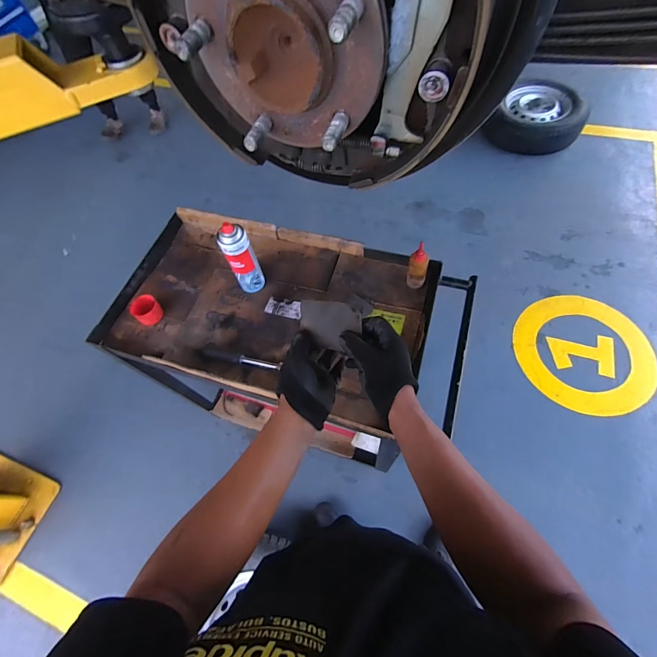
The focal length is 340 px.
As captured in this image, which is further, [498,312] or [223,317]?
[498,312]

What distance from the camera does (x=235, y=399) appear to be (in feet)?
4.819

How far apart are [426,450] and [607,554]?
4.214 ft

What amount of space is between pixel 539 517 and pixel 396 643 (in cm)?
137.9

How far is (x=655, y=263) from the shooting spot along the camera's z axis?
65.29 inches

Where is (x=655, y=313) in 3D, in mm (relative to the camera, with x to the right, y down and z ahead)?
(1489, -67, 1539)

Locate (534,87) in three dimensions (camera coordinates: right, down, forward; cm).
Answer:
(130.3, -152.6, 214.0)

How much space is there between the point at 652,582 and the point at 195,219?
6.016 feet

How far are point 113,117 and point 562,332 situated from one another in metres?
2.904

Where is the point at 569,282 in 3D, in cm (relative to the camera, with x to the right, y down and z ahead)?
(119.0, -22.8, 167.1)

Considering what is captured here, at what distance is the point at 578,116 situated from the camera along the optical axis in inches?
78.96

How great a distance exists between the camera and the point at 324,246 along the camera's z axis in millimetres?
907

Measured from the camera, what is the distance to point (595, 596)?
44.09 inches

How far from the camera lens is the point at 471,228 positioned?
1.880 meters

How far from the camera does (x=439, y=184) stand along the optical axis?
2.018 meters

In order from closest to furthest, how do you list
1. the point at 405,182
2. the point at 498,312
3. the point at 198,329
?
the point at 198,329 → the point at 498,312 → the point at 405,182

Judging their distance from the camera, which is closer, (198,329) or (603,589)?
(198,329)

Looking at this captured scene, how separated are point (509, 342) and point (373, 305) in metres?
1.020

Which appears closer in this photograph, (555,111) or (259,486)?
(259,486)

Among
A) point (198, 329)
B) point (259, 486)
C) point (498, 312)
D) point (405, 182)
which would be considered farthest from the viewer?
point (405, 182)

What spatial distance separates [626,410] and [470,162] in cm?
161.6

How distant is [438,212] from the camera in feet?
6.419

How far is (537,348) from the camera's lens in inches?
60.26
